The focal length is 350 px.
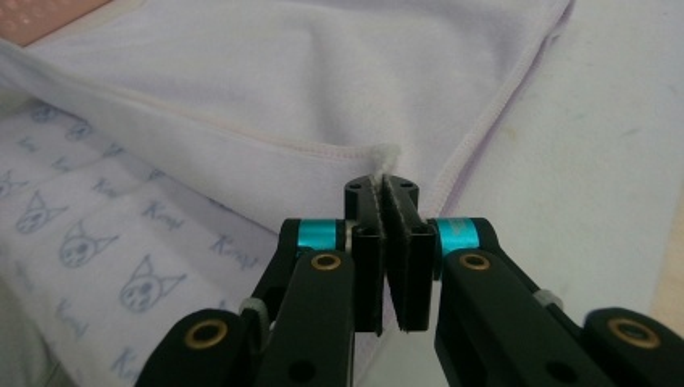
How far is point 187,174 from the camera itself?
18.3cm

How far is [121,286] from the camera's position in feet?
0.53

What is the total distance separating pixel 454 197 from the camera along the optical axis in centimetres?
16.5

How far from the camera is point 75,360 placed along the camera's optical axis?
0.14m

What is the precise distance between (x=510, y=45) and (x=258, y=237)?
7.14 inches

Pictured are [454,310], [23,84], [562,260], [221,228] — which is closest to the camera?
[454,310]

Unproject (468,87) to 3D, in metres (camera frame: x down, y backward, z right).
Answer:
(-0.059, -0.198, 0.072)

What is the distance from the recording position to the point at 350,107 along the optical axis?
7.78 inches

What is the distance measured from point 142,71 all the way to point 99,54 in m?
0.08

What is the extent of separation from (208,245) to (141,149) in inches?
3.15

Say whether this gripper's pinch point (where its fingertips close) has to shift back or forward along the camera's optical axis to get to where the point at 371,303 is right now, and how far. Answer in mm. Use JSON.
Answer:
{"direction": "back", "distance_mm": 31}

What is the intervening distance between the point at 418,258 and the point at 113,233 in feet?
0.56

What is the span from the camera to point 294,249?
80 millimetres

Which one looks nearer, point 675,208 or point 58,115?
point 675,208

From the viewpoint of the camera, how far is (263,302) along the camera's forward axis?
0.07 metres

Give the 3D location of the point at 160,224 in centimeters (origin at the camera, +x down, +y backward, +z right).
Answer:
(1.7, -18.1, -9.4)

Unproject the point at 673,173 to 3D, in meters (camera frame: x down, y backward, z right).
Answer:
(-0.009, -0.154, 0.147)

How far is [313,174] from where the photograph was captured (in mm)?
157

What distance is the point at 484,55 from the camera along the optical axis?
210 millimetres

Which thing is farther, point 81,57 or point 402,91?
point 81,57

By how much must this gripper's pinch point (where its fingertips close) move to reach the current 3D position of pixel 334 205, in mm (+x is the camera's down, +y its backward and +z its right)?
(-1, -35, -12)

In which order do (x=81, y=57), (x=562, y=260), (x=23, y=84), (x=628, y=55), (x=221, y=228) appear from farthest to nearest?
(x=81, y=57), (x=23, y=84), (x=628, y=55), (x=221, y=228), (x=562, y=260)

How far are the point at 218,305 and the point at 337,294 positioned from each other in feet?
0.34

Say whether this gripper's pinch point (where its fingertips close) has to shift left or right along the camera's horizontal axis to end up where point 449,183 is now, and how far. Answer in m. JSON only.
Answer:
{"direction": "right", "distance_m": 0.040}

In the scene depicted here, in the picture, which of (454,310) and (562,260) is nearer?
(454,310)

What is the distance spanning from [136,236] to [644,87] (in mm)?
279

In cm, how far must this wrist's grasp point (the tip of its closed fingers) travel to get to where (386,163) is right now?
3.2
